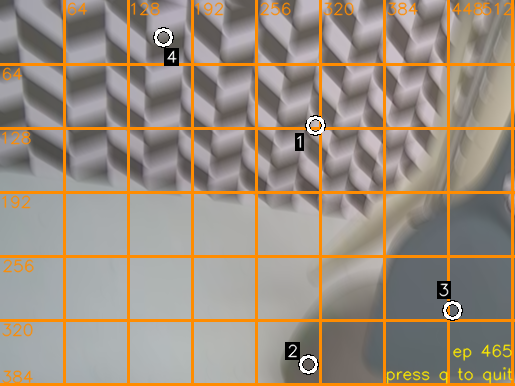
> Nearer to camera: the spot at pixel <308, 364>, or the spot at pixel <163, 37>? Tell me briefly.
I'd say the spot at pixel <308, 364>.
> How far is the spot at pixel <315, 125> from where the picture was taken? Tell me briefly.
Roughly 53.9 centimetres.
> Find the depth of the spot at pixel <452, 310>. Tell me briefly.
Maybe 25.9 centimetres.
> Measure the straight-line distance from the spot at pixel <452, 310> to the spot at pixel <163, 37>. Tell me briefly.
33.1 centimetres or so.
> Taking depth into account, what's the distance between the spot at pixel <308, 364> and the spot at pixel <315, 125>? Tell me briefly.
About 26.0 centimetres.
